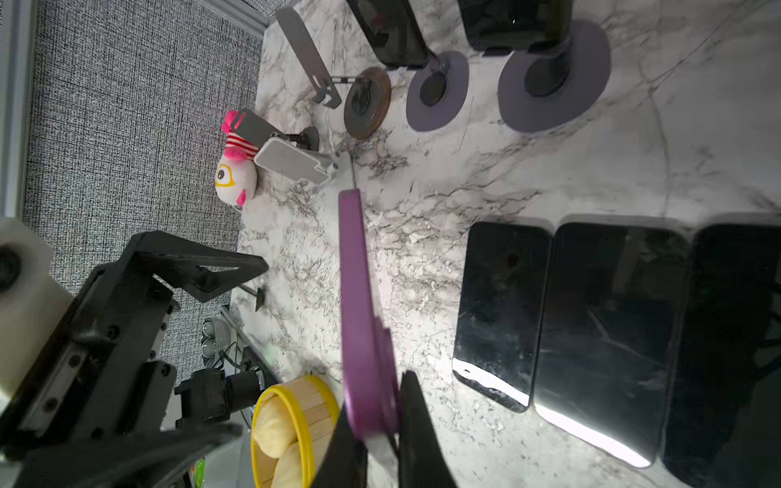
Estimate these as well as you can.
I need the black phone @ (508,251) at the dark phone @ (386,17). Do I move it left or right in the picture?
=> left
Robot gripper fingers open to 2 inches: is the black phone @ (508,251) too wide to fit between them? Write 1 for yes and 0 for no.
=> 1
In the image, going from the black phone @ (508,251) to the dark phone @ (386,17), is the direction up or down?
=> up
